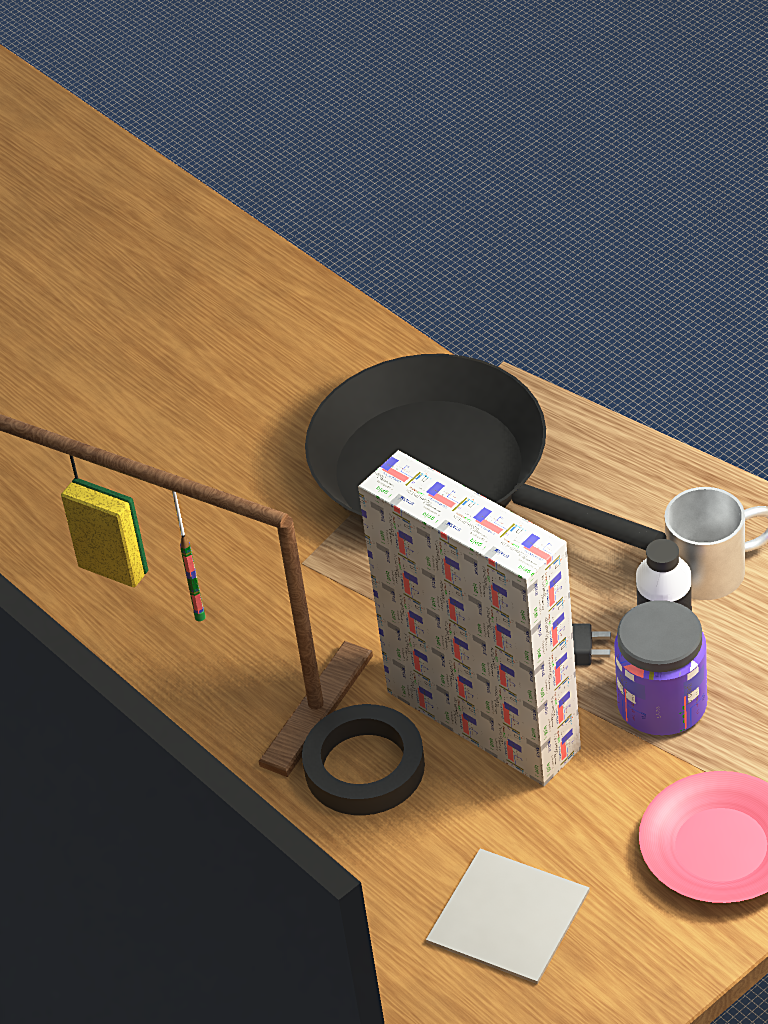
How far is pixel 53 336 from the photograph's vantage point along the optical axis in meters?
3.088

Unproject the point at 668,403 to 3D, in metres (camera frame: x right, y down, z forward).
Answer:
(0.379, -0.144, 3.854)

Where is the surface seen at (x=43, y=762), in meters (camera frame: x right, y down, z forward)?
(-0.266, 0.195, 2.257)

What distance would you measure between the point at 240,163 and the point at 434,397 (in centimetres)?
140.9

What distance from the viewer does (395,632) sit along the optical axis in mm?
2619

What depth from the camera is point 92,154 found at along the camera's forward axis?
3.294m

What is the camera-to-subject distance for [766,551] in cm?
278.0

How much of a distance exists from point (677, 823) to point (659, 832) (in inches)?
0.85

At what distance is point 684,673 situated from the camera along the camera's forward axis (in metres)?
2.575

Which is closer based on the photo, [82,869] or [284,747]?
[82,869]

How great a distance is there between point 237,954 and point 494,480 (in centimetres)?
84.0

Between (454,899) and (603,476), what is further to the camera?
(603,476)

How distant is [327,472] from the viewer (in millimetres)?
2882

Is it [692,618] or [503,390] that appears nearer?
[692,618]

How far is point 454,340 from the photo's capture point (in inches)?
156.56

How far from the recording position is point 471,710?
261.3 cm

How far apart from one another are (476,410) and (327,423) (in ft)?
0.508
